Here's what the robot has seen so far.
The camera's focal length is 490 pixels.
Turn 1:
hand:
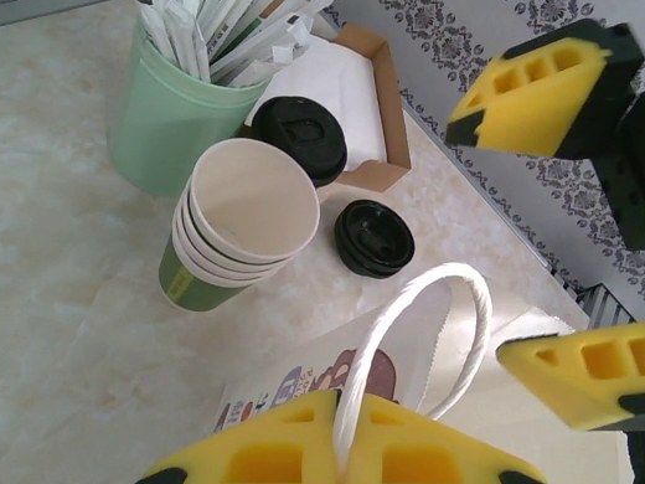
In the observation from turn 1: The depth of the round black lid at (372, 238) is 538 millimeters.
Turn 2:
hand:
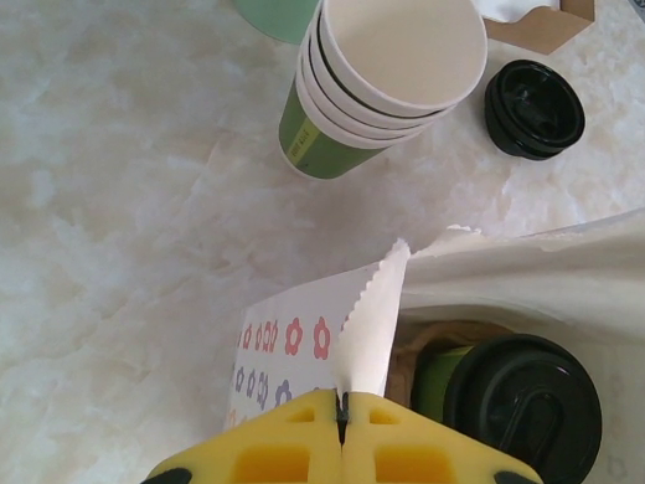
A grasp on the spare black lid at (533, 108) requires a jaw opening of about 87 millimeters.
